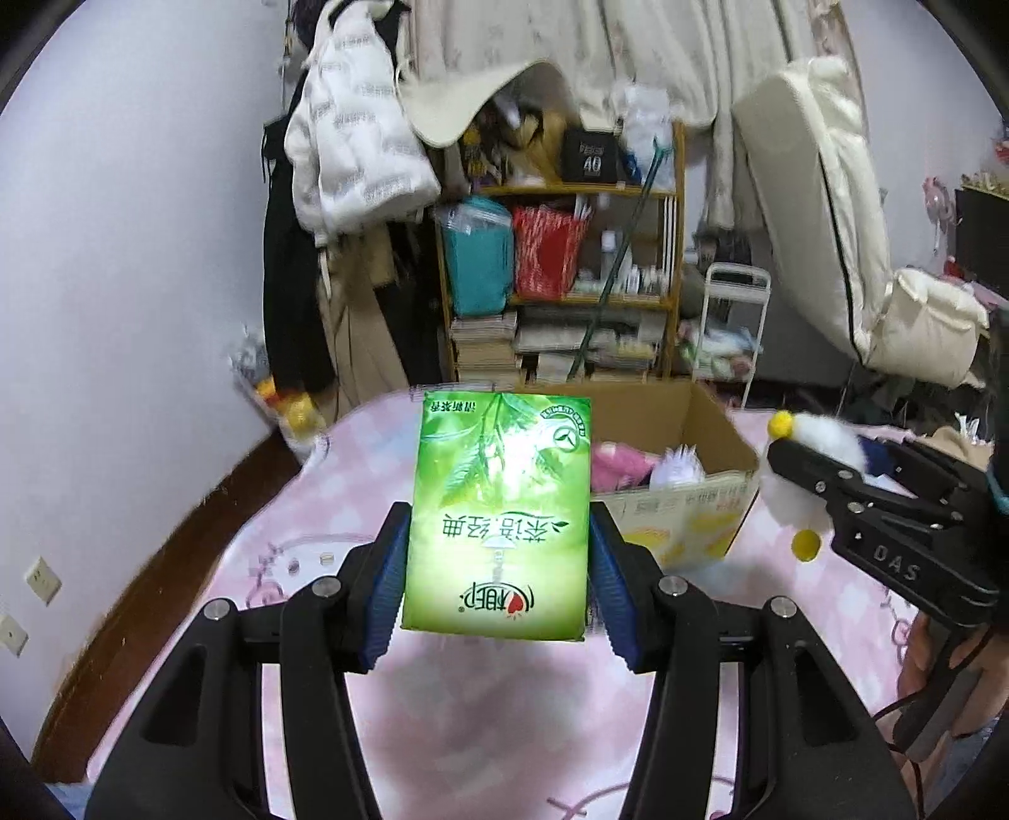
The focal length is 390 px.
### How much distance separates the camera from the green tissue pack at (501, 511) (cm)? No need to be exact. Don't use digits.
Ten centimetres

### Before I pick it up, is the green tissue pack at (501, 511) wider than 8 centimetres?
No

